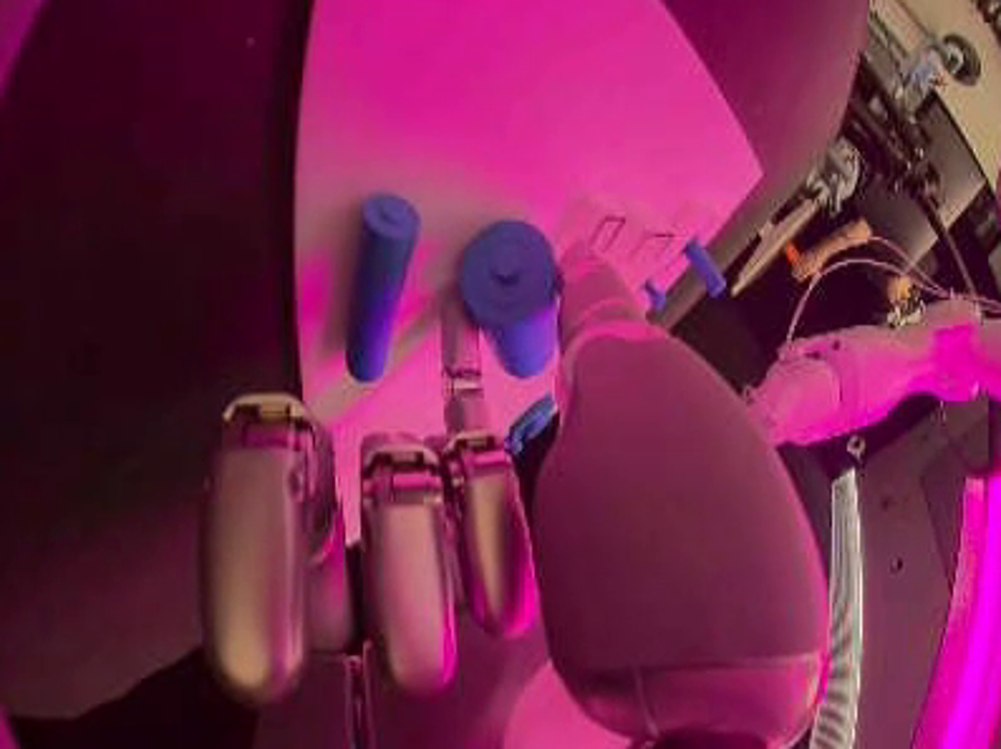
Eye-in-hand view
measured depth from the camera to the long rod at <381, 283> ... 0.079 m.
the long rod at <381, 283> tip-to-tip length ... 0.048 m.
